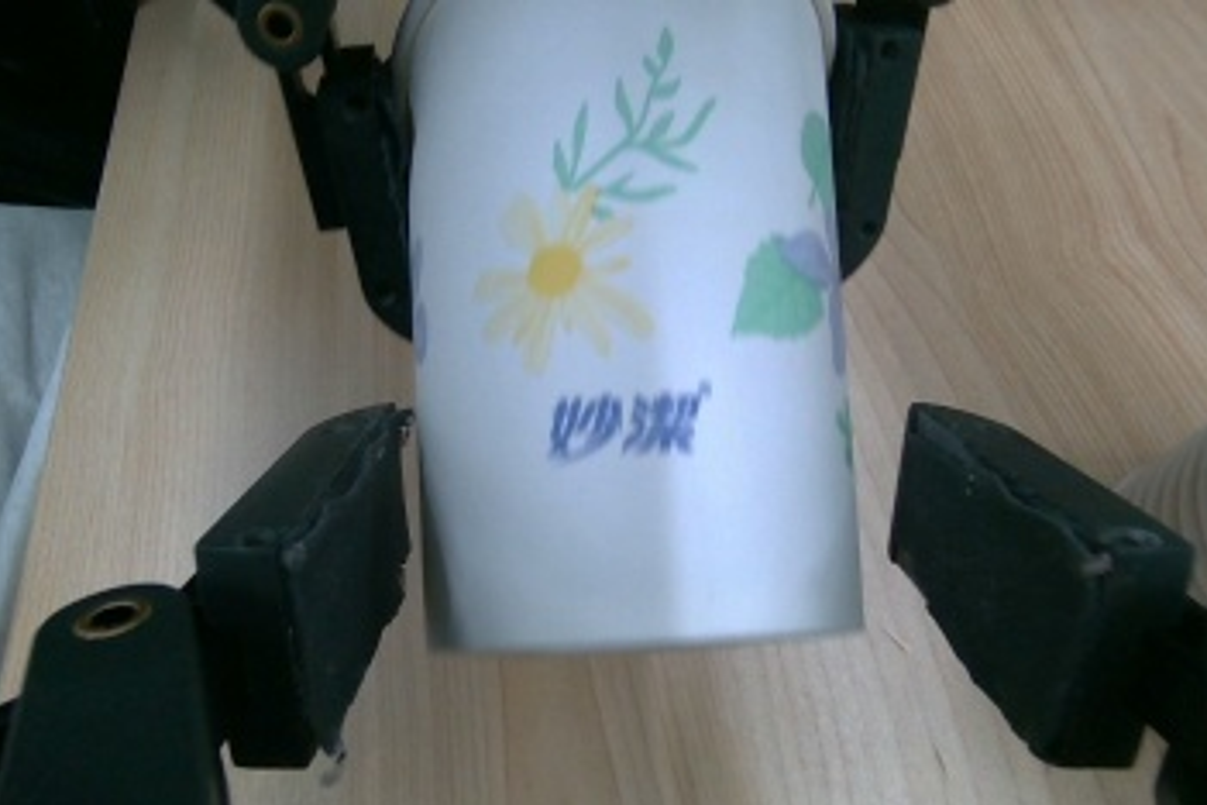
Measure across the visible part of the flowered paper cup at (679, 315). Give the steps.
Real size ≈ 5.3 cm
Edge pixels: (415, 330), (838, 307)
Size in the image = √((838 - 415)² + (330 - 307)²) = 424 px
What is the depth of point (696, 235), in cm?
8.6
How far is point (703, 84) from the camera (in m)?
0.082
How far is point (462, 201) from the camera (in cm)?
9.3
